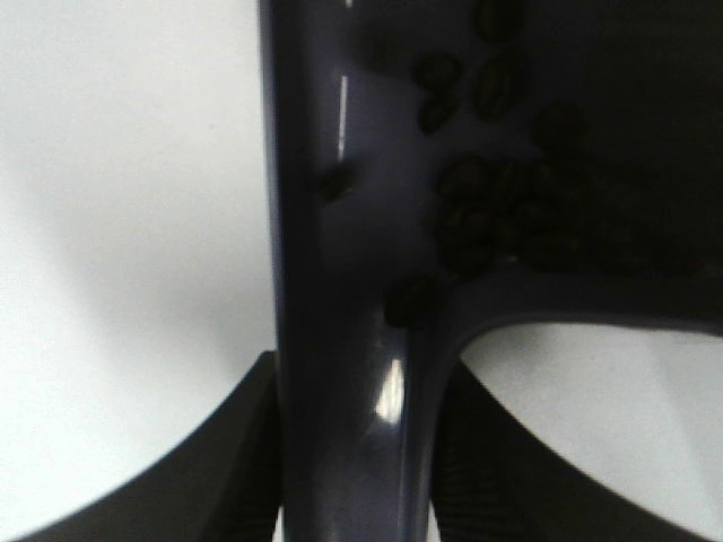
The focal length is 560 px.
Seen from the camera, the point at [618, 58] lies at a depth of 0.105m.
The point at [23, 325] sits 0.127m from the camera.
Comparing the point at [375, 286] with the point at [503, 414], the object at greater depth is the point at [375, 286].
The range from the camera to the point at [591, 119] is 0.108m.
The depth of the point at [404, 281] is 0.116m.
